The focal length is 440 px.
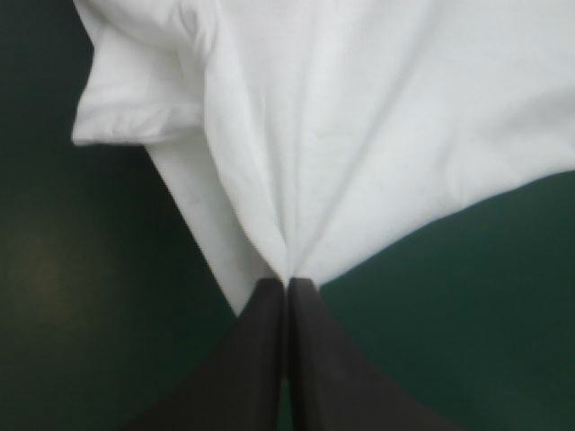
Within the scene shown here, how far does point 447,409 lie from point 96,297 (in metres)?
0.20

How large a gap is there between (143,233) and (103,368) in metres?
0.07

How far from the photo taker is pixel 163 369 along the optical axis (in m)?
0.23

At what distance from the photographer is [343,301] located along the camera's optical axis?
238mm

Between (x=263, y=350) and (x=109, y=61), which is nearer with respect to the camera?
(x=263, y=350)

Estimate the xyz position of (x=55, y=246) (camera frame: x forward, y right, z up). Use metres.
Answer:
(0.222, -0.113, -0.026)

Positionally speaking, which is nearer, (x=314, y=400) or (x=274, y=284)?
(x=314, y=400)

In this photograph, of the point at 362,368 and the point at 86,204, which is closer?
the point at 362,368

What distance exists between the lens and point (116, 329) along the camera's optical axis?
0.23 meters

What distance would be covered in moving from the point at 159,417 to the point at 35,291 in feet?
0.64

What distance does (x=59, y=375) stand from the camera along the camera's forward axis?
22.8cm

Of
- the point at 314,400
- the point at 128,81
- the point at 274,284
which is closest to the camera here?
the point at 314,400

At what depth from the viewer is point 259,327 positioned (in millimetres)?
89

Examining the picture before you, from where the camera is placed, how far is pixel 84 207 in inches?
8.73

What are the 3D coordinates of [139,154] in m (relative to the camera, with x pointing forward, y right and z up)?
(0.221, -0.071, 0.019)

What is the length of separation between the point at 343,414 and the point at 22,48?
221 mm

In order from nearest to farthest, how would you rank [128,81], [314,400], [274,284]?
[314,400], [274,284], [128,81]

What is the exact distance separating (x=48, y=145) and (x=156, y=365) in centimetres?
12.4

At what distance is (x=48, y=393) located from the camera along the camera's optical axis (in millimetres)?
229

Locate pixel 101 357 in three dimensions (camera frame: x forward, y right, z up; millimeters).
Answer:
(230, -93, -84)

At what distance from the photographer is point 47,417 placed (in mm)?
230

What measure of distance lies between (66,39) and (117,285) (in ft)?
0.40

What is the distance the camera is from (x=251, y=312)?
95 mm
